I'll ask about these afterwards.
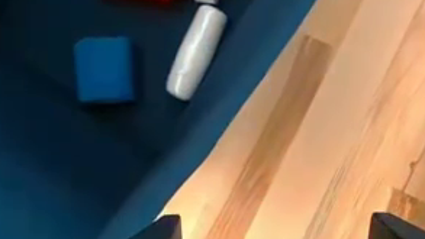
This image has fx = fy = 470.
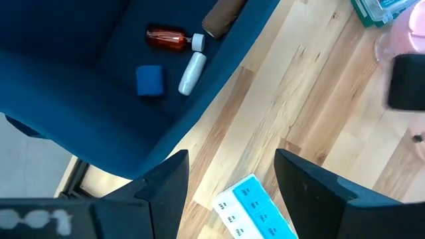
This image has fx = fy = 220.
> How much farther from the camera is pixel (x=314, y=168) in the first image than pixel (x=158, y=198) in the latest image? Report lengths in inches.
13 inches
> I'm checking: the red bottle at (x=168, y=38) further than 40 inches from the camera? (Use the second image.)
no
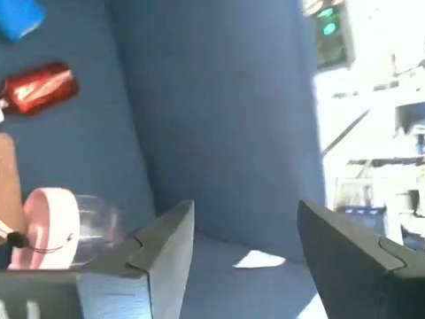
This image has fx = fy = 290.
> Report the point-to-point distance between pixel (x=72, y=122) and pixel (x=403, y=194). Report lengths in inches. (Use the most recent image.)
137 inches
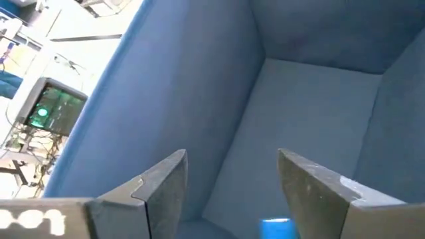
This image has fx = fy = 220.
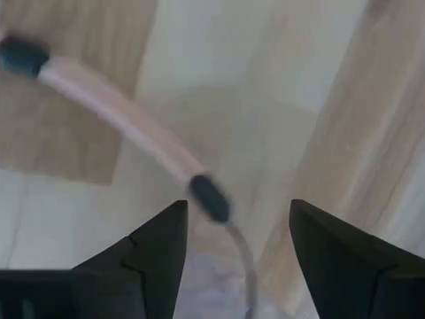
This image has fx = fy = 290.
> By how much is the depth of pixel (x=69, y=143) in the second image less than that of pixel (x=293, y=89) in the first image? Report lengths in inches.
9 inches
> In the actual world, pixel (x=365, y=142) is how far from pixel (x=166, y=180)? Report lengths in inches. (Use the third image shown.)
146 inches
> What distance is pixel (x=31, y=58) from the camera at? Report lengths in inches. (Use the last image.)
4 inches
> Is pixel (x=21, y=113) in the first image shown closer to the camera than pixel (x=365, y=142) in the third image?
yes
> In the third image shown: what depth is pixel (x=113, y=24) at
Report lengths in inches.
16 inches
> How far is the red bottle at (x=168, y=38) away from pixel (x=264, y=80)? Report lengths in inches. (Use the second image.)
8 inches
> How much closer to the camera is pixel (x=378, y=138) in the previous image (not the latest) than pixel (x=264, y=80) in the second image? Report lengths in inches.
4 inches
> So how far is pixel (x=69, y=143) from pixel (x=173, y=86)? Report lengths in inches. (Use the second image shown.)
10 inches
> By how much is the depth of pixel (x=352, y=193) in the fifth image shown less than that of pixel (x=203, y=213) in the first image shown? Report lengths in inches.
10 inches
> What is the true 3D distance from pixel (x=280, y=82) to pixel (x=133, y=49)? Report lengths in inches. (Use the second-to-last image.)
12 inches
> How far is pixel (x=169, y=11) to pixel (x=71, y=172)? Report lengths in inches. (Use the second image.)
15 inches
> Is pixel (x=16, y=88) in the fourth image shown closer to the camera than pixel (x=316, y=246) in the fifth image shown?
no
